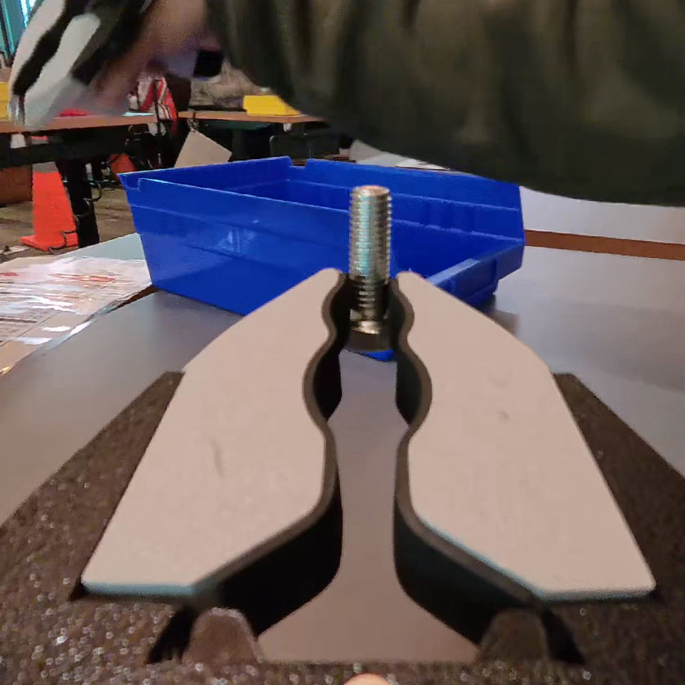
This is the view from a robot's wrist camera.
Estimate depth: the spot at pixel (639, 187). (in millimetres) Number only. 320
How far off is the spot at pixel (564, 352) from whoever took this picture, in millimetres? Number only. 401
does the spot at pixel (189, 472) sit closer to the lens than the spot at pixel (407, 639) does yep
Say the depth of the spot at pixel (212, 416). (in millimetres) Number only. 87
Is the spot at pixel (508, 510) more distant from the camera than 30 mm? yep
